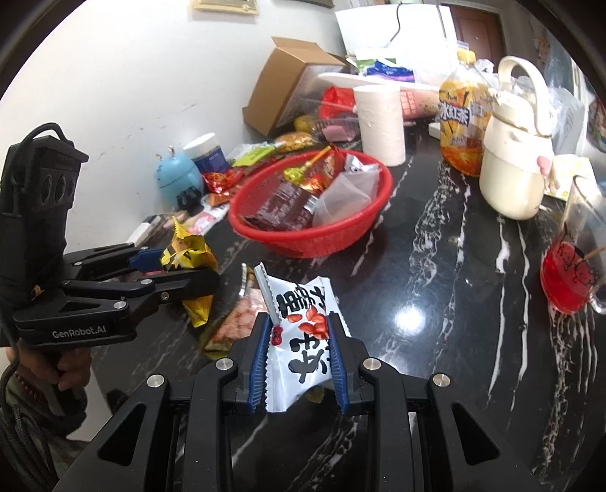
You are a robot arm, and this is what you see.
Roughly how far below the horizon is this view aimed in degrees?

42°.

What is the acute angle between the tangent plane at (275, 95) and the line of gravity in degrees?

1°.

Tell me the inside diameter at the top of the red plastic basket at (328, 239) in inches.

6 in.

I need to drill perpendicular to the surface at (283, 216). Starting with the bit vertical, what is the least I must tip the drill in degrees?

31°.

